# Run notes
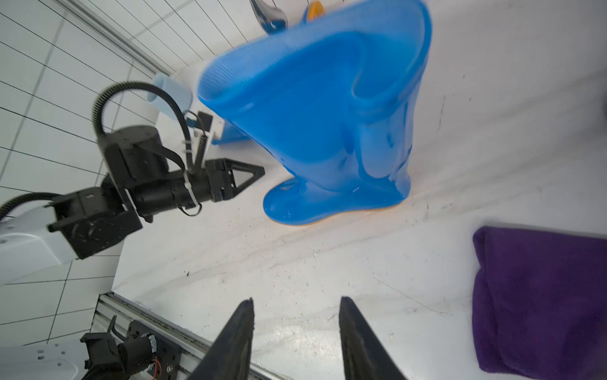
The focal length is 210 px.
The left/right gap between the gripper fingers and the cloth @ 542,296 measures 0.261 m right.
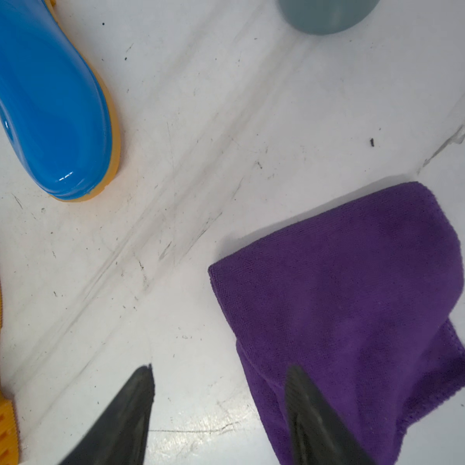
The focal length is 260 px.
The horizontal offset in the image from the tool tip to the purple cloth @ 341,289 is 0.073 m right.
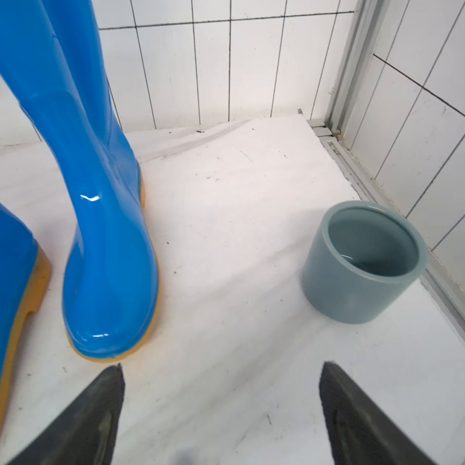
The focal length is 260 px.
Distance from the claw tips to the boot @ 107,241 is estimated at 0.153 m.
